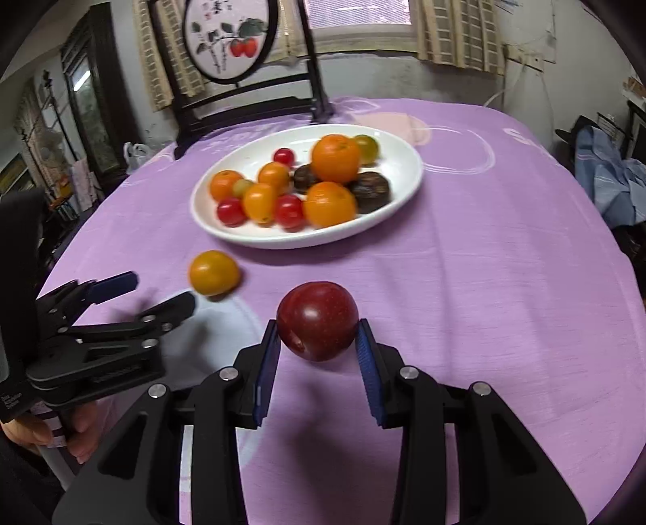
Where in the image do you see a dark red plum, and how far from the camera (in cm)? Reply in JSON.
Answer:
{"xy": [318, 320], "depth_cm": 10.0}

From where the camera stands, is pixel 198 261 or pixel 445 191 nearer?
pixel 198 261

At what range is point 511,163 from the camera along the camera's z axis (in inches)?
9.61

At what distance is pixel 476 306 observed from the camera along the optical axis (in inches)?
5.82

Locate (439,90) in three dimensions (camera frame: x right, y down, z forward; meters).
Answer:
(0.493, -0.719, 0.756)

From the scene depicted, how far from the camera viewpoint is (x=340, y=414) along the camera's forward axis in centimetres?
12.2

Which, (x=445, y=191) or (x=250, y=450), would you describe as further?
(x=445, y=191)

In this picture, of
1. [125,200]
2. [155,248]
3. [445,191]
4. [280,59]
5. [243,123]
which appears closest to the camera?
[445,191]

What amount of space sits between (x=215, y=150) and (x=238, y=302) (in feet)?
1.19

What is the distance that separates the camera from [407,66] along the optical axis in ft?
2.35

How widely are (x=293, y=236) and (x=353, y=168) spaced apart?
80mm

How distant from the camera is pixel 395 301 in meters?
0.17

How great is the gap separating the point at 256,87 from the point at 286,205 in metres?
0.38

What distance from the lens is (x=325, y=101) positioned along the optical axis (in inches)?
16.65

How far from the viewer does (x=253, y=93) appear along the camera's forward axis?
0.94 m

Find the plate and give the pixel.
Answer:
(408, 177)

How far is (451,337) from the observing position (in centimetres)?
13.9

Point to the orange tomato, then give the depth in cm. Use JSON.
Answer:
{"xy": [213, 272], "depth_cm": 17.4}

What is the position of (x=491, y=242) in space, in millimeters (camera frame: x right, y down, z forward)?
(149, -19, 178)

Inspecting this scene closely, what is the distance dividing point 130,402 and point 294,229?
0.691 feet
